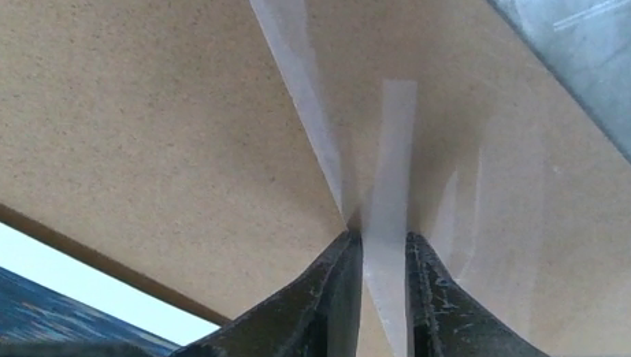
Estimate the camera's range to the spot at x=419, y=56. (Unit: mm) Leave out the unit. 122
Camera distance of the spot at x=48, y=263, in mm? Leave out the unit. 157
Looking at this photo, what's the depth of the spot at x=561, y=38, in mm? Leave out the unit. 118
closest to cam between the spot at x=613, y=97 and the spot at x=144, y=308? spot at x=613, y=97
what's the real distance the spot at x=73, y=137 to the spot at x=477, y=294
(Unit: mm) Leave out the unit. 111
